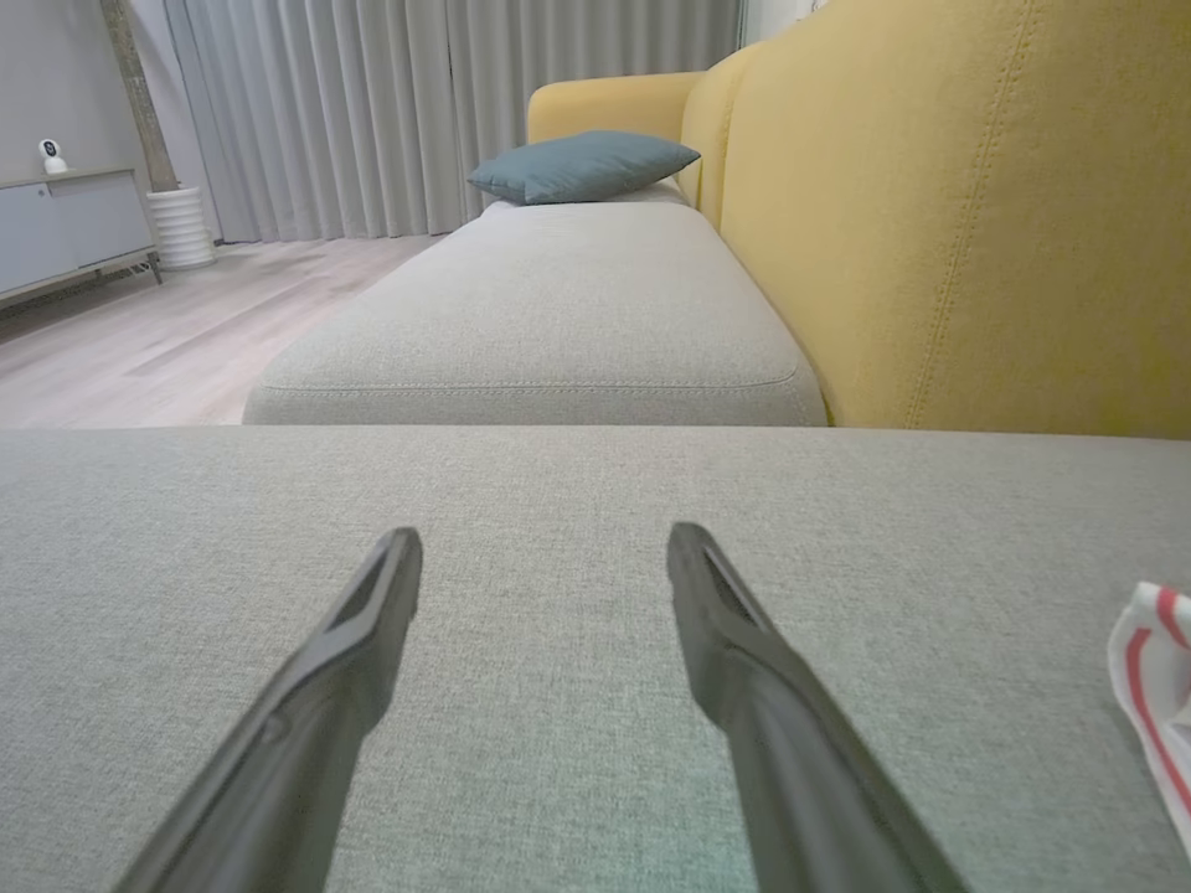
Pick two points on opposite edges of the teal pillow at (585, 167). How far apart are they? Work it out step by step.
Real span ≈ 53.4 cm
Endpoints: (483, 190), (684, 146)
Span in the image = √((684 − 483)² + (190 − 146)²) = 206 px
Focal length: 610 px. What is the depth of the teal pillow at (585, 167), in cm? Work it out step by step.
Distance = focal length × real span / span in the image = 610 × 53.4 / 206 = 158.1 cm
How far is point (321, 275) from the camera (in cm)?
274.0
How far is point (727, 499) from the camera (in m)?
0.27
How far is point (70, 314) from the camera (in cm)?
239.0
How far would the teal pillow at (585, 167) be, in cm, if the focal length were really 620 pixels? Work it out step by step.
Distance = focal length × real span / span in the image = 620 × 53.4 / 206 = 160.7 cm
